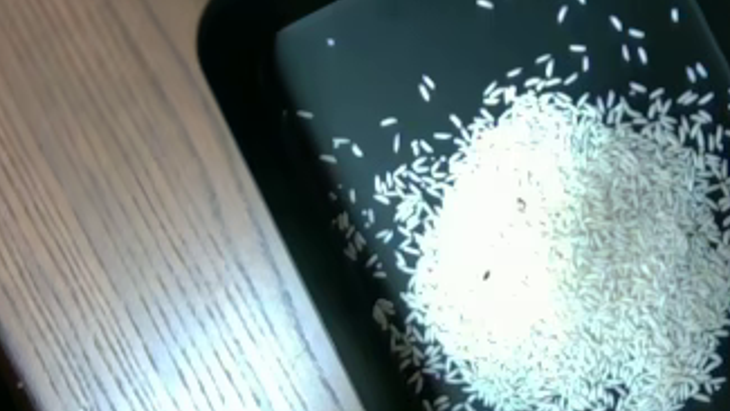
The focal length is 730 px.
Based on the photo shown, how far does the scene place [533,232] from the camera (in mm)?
277

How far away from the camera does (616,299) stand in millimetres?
272

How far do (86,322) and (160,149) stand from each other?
0.08 m

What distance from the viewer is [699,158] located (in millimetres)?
266

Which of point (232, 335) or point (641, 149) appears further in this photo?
point (232, 335)

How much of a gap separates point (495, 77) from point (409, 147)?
0.04m

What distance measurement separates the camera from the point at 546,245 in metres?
0.28

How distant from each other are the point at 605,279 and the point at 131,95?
0.667 ft

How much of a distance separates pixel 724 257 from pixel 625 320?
0.04 meters

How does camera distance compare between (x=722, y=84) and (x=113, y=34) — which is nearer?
(x=722, y=84)

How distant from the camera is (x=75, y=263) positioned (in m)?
0.31

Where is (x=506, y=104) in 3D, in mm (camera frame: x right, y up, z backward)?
(55, 39, -278)

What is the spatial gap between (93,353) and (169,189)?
74 millimetres

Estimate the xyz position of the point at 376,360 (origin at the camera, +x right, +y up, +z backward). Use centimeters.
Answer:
(0.5, -6.0, -28.4)

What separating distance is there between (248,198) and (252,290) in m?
0.04

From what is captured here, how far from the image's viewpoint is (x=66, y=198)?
31.3 centimetres

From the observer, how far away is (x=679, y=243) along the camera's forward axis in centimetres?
26.8

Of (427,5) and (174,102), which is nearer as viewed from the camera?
(427,5)

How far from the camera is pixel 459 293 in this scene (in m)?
0.28

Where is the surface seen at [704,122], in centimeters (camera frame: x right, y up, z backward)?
(13.0, 3.2, -26.6)

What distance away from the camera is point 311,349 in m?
0.29
